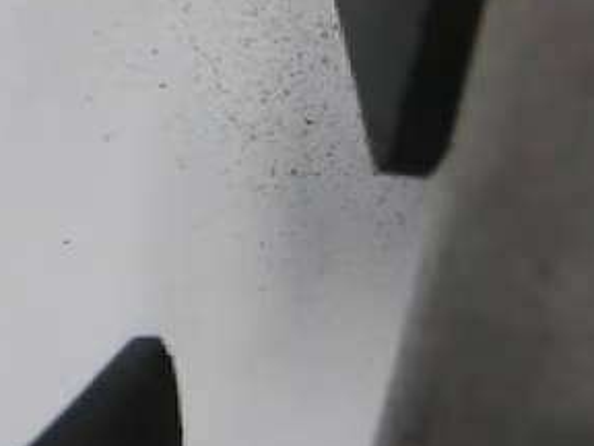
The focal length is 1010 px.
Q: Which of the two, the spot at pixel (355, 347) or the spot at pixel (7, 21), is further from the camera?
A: The spot at pixel (355, 347).
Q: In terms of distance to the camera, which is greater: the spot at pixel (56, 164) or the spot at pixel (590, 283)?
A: The spot at pixel (56, 164).
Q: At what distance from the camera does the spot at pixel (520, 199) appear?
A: ~2.6 inches.
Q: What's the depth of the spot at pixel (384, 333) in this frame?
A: ~9.2 inches.
